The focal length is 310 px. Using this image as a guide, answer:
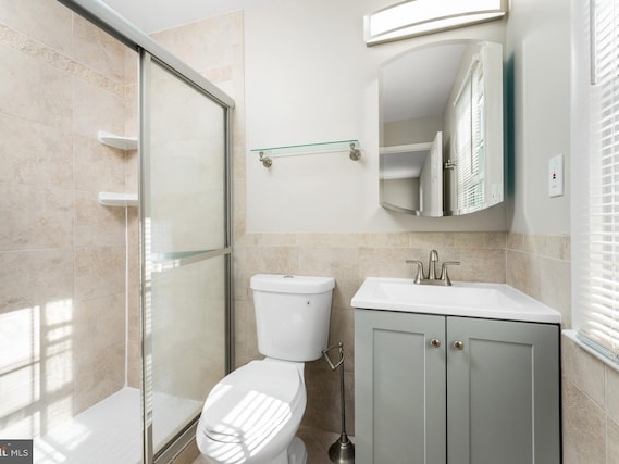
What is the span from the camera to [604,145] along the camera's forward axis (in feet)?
2.54

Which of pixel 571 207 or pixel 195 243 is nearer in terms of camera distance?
pixel 571 207

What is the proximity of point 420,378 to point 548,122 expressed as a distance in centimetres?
95

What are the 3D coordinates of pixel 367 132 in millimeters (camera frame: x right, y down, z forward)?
(294, -513, 1590)

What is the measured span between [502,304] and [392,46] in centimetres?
130

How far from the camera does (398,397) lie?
1088 millimetres

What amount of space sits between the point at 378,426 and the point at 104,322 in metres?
1.72

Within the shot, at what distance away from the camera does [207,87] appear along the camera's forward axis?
1.56 m

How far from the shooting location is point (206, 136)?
5.22ft

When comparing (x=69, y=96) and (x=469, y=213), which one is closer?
(x=469, y=213)

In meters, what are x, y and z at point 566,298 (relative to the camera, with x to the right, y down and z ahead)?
(0.76, 0.20, 0.92)

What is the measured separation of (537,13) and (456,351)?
1.20m

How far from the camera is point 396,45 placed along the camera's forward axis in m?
1.55

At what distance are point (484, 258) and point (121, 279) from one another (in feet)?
7.00

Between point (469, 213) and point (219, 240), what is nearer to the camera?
point (469, 213)

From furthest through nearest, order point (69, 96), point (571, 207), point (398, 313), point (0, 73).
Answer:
point (69, 96) > point (0, 73) > point (398, 313) > point (571, 207)

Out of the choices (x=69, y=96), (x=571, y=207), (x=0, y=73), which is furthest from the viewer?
(x=69, y=96)

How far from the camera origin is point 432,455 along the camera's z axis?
1.05m

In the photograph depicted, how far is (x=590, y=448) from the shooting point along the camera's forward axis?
0.79m

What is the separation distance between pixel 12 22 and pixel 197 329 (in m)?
1.71

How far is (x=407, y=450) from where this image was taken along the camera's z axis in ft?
3.55

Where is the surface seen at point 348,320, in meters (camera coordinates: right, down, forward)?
(0.20, 0.46, 1.61)

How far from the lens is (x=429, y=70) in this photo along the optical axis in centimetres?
145
